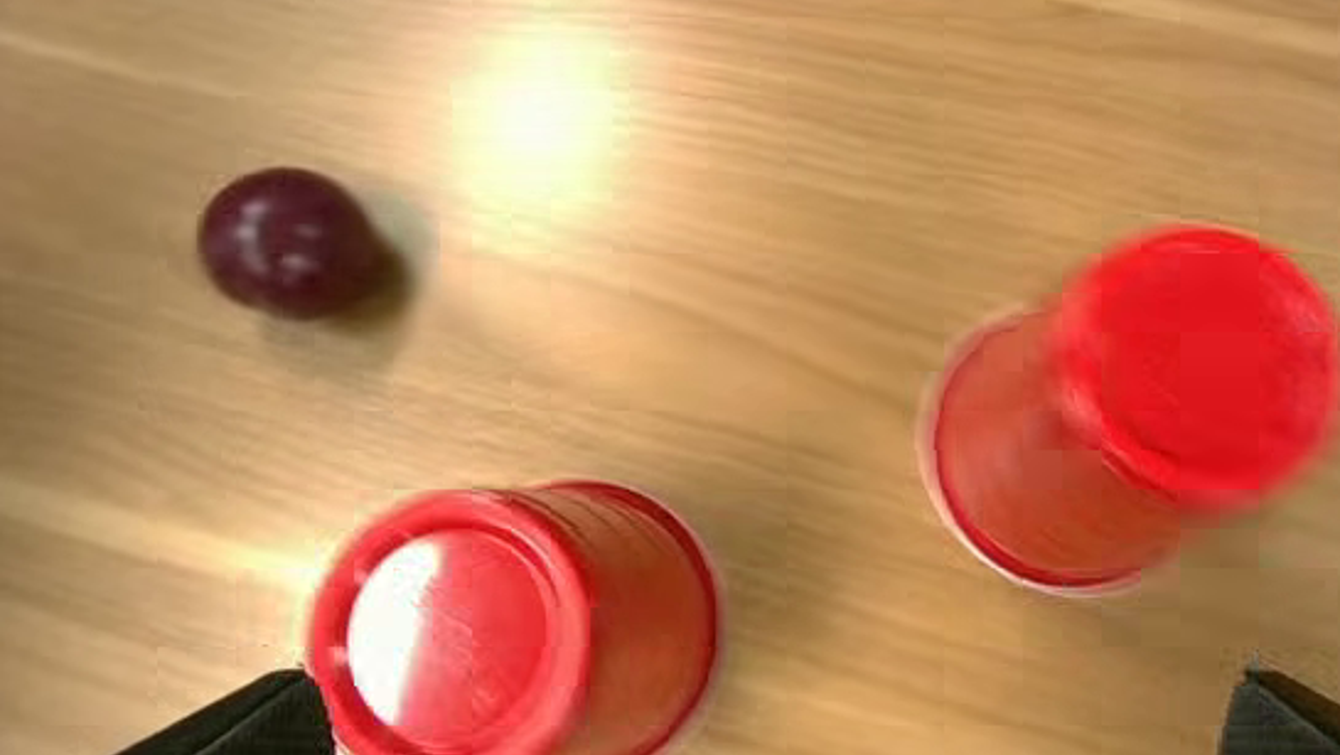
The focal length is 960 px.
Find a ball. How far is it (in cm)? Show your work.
Position in the image: (291, 239)
Endpoints: (215, 282), (361, 209)
Apparent size = √((361 − 215)² + (282 − 209)²) = 163 px
Physical size ≈ 5.1 cm
Depth = focal length × physical size / apparent size = 960 × 5.1 / 163 = 30.0 cm
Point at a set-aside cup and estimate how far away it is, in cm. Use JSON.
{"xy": [505, 630], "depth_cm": 19.8}
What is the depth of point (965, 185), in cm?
34.1
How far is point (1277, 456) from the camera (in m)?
0.20
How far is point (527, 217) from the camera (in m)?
0.34
